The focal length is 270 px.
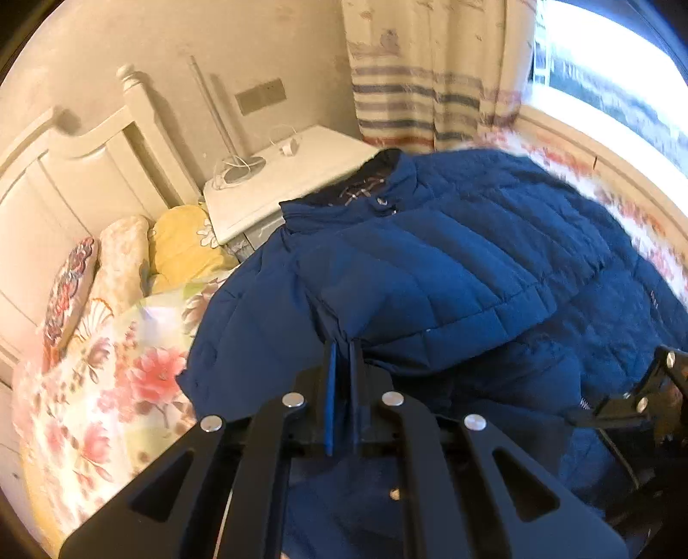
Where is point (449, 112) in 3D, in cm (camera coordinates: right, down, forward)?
(29.2, -46.7, 57.8)

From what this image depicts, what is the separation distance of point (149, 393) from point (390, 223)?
1.003ft

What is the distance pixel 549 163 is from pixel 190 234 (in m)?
0.886

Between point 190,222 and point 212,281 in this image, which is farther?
point 190,222

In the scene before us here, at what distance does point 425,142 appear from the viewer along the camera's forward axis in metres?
0.736

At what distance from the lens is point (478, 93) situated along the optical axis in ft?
1.507

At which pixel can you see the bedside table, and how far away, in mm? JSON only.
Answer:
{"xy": [284, 181], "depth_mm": 704}

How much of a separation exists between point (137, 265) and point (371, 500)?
2.469 ft

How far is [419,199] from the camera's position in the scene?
293 millimetres

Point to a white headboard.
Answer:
(65, 181)

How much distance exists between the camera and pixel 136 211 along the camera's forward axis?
702 mm

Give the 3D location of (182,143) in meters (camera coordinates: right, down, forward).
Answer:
(-0.551, -0.478, 0.695)

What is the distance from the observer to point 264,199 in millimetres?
672

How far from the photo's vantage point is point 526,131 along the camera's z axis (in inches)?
16.64

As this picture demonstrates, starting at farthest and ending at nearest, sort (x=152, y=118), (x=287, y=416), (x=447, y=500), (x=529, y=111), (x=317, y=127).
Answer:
(x=317, y=127) → (x=152, y=118) → (x=529, y=111) → (x=287, y=416) → (x=447, y=500)

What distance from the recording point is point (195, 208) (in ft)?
2.444

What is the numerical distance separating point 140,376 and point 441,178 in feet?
1.451

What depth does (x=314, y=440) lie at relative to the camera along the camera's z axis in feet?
0.215

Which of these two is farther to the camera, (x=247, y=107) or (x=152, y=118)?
(x=247, y=107)
